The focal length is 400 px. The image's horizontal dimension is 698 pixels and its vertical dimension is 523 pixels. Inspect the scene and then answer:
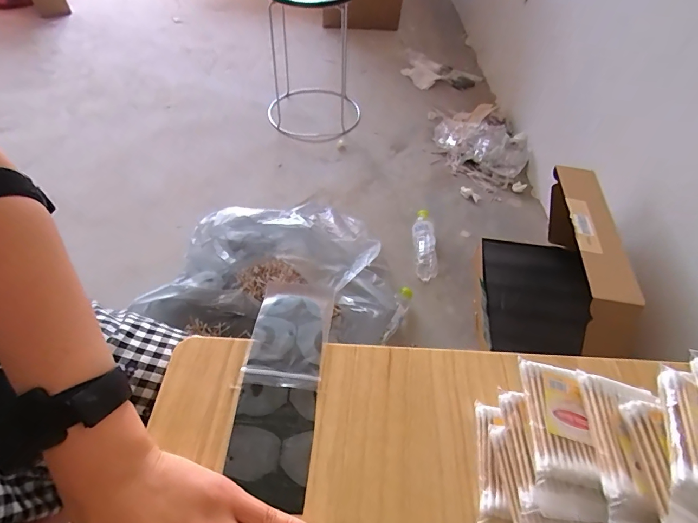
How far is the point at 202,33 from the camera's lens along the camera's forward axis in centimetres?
195.0

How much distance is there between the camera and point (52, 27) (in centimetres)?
197.8

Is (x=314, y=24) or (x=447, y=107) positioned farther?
(x=314, y=24)

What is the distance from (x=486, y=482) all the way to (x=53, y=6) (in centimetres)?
288.1

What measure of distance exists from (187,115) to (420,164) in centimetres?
97.6

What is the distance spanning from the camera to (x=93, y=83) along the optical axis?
1807mm

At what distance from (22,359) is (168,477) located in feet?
0.380

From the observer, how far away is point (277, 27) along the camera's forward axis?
1.636 metres

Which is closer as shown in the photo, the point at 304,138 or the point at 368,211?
the point at 368,211

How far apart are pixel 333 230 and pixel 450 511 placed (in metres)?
0.807

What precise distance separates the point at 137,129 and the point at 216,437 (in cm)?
163.9

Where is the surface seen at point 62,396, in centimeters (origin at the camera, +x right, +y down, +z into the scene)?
(-17.1, 8.0, 23.7)

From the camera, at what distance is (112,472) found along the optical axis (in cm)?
24.5

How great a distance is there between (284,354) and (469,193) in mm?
1051

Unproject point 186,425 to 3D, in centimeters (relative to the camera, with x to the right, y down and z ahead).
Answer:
(-12.4, 12.6, 30.6)

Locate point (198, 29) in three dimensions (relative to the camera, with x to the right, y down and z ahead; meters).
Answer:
(-0.755, -1.161, 1.996)

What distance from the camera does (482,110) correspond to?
146.6 cm

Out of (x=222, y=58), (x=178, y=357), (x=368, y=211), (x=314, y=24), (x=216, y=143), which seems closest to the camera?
(x=178, y=357)

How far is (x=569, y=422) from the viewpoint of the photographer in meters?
0.256

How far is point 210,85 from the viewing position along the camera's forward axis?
5.623 ft

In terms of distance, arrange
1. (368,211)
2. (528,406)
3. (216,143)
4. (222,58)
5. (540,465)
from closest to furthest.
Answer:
(540,465) → (528,406) → (368,211) → (216,143) → (222,58)

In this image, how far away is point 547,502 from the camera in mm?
235
